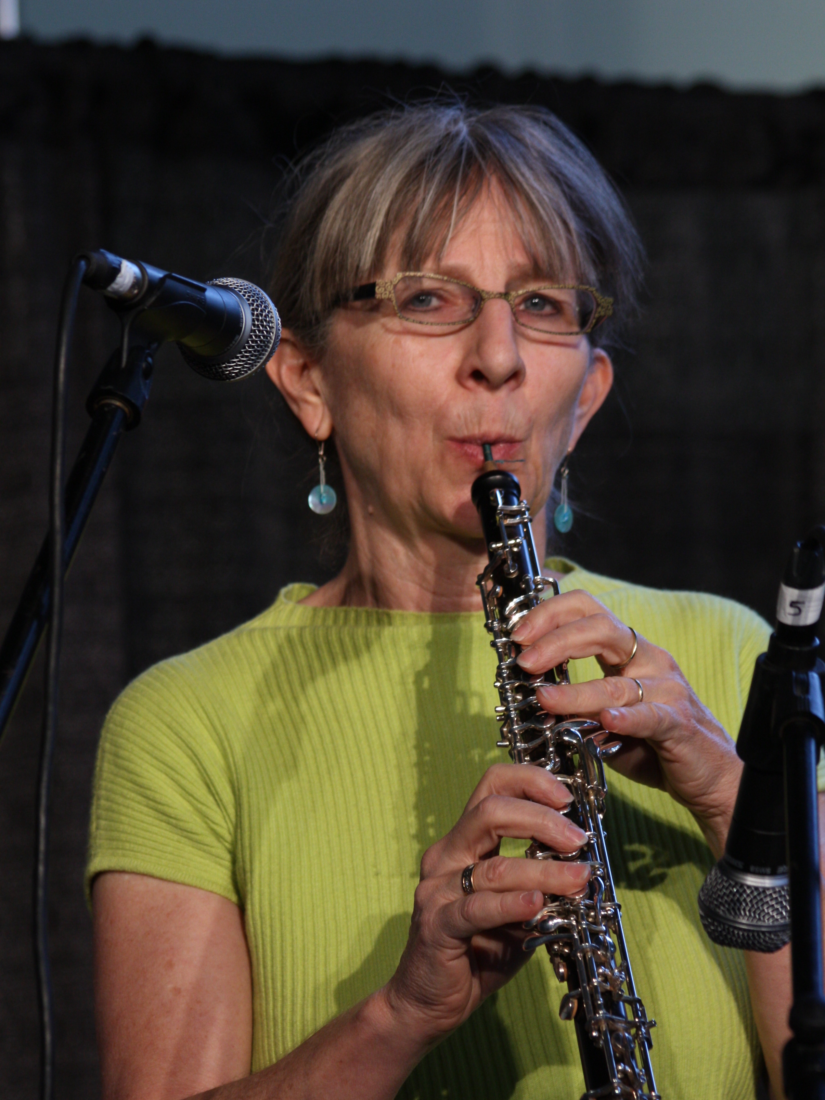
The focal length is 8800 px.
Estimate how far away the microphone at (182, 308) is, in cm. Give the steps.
Opposite edges: (84, 282), (280, 323)
Real size across the line of sight ≈ 10.3 cm
Apparent size = √((280 - 84)² + (323 - 282)²) = 200 px
Depth = focal length · real size / apparent size = 8800 · 10.3 / 200 = 453.2 cm
